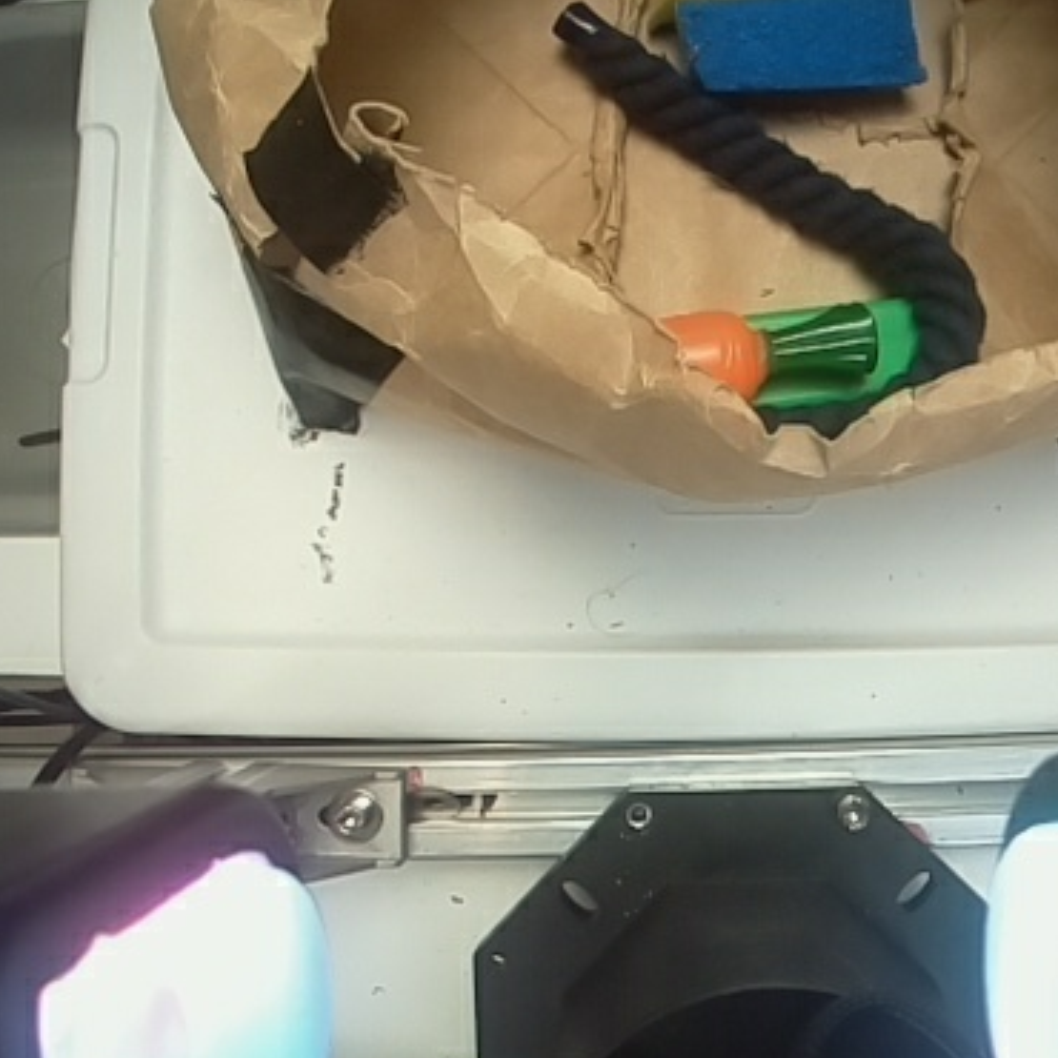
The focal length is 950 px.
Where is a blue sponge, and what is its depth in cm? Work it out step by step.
Pixel: (804, 41)
Edges: (685, 44), (916, 37)
Span in pixels = √((916 − 685)² + (44 − 37)²) = 231 px
True span ≈ 6.8 cm
Depth = focal length × true span ÷ span in pixels = 950 × 6.8 ÷ 231 = 28.0 cm
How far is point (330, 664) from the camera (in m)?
0.279
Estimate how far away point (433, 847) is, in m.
0.276
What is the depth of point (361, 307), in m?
0.178
